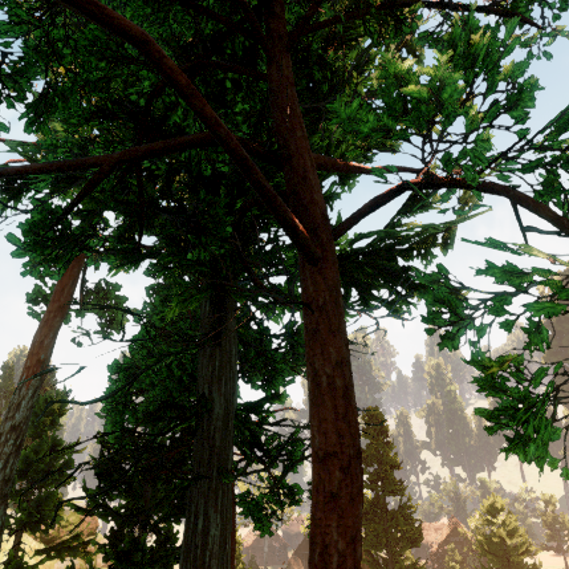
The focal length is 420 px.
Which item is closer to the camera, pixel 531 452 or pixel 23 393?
pixel 531 452

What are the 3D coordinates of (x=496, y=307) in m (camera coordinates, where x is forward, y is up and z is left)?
(2.87, -0.16, -1.45)

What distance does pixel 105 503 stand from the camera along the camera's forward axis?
23.1m

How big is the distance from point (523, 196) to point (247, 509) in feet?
57.5

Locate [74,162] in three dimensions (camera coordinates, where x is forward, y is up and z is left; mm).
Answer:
(4056, 1153, 1982)

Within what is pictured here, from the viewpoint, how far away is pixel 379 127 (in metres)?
3.22

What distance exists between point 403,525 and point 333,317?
154 feet

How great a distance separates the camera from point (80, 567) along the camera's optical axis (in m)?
42.6

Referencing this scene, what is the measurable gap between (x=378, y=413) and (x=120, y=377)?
118ft

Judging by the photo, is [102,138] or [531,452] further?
[102,138]

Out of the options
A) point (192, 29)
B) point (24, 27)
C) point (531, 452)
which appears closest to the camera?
point (531, 452)

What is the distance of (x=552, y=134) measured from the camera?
3583mm

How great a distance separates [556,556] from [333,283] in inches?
4080

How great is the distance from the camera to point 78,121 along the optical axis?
6.08 metres

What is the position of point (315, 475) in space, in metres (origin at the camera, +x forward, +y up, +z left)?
(3.64, -1.65, -0.27)

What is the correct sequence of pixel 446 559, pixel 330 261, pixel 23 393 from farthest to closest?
pixel 446 559, pixel 23 393, pixel 330 261

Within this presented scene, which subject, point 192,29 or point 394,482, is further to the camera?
point 394,482

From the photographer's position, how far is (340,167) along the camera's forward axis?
5.51 metres

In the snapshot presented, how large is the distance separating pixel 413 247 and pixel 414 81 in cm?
1619

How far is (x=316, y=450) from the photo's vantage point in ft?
12.1

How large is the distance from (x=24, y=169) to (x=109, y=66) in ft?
8.25

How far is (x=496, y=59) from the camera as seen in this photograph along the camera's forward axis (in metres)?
3.75

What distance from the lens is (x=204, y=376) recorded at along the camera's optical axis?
552 inches
